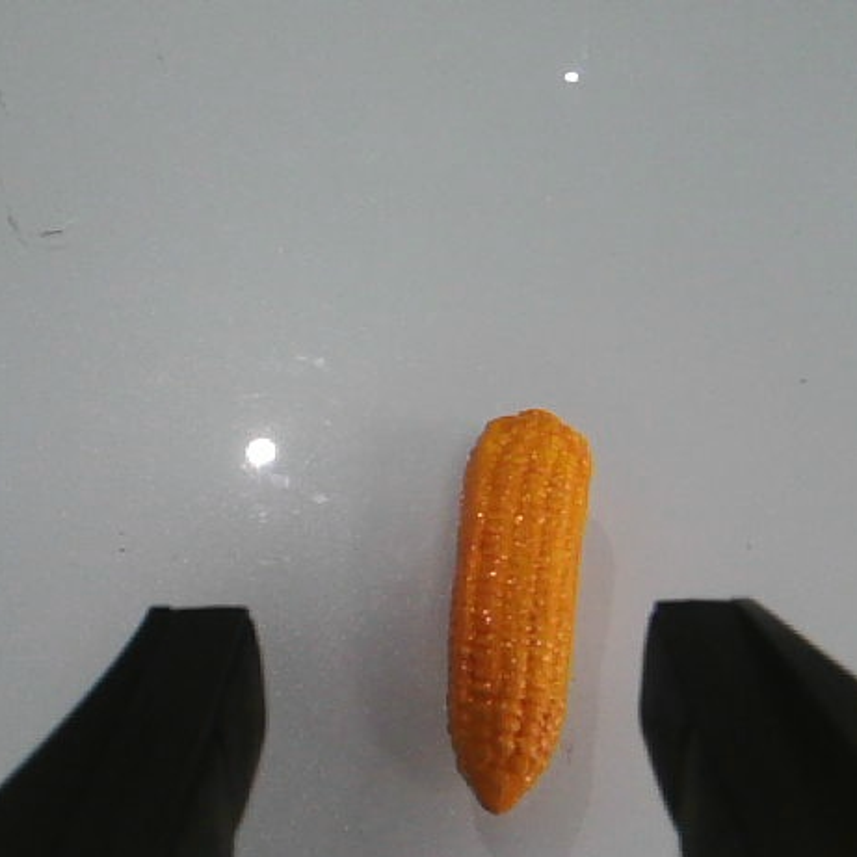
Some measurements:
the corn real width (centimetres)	4.0
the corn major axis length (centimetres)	13.5
